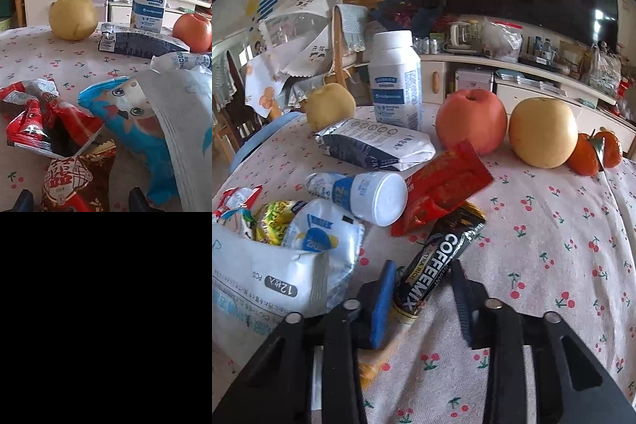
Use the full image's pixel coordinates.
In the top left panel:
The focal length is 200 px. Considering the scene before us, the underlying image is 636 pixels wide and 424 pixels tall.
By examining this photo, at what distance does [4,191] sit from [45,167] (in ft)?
0.114

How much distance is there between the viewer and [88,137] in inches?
4.89

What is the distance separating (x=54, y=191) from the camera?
0.093m

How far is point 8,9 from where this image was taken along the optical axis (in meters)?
1.108

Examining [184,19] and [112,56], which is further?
[184,19]

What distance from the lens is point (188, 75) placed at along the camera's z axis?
0.412 ft

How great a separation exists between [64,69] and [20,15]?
1.180 m

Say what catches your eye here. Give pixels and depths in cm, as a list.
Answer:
- blue owl wrapper [125,126]: 12.4 cm

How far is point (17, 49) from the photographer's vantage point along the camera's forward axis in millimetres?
276

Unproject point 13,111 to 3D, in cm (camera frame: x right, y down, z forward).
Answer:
(-7.4, 0.3, 14.6)

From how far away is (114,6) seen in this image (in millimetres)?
1190

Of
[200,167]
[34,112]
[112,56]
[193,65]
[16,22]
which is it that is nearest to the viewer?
[200,167]

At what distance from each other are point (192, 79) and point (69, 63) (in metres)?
0.165

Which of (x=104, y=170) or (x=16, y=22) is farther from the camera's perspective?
(x=16, y=22)

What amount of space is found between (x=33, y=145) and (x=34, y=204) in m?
0.039

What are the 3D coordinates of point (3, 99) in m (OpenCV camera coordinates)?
(-0.087, -0.009, 0.153)

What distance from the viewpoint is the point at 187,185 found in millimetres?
91

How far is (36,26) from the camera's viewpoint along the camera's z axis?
366 millimetres
